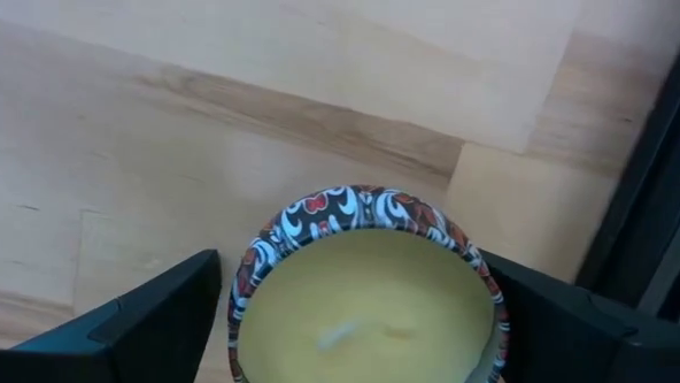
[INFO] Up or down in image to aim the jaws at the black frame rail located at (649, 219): Up.
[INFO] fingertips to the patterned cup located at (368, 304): 3 cm.
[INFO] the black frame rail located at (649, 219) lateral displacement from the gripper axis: Right: 8 cm.
